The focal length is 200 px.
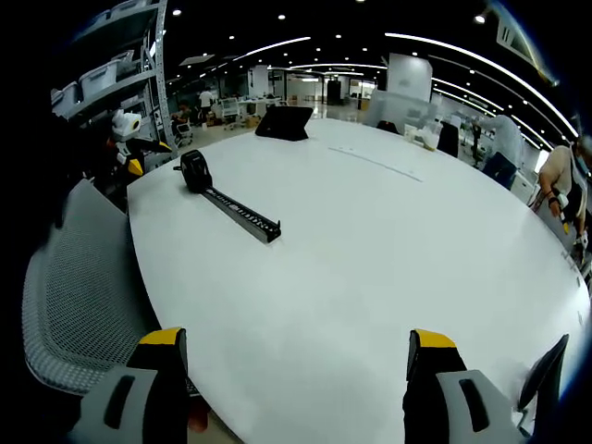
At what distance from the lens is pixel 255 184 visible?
0.374m

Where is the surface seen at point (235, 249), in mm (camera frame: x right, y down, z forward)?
(-83, 19, 249)

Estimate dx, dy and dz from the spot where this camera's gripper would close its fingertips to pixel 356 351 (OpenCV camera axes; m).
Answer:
(0.049, 0.045, 0.027)

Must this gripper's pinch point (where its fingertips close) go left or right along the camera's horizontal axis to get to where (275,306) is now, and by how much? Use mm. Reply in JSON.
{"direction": "left", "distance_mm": 28}

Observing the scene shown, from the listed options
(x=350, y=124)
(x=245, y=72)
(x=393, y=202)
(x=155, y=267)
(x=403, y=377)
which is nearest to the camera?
(x=403, y=377)

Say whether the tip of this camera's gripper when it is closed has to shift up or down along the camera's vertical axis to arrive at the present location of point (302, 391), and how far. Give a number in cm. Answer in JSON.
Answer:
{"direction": "down", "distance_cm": 7.1}

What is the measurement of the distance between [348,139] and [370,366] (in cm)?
67.9

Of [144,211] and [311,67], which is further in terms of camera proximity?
[311,67]

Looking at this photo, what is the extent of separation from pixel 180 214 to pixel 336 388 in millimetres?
357

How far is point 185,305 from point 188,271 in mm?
51

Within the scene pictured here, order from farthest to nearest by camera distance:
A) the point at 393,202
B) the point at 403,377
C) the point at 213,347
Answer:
the point at 393,202 > the point at 213,347 > the point at 403,377

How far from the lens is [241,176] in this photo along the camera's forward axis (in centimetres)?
40.8

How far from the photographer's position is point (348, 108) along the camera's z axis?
4557 millimetres

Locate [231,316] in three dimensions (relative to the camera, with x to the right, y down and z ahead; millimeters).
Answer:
(-68, 84, 180)

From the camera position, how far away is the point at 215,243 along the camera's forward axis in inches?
10.16

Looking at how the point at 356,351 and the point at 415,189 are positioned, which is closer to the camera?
the point at 356,351

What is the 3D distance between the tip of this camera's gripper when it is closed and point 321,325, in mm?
57

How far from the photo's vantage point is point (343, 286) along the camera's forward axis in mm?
205

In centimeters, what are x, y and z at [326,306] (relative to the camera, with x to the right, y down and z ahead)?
(2.9, 7.3, 18.8)

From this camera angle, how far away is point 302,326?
17.3 cm

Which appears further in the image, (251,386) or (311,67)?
(311,67)

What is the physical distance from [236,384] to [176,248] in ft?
0.691

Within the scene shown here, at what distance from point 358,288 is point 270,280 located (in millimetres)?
97

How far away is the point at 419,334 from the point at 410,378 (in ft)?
0.100

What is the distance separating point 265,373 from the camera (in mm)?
139

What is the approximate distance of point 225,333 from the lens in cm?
16.6

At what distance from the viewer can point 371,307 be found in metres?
0.184
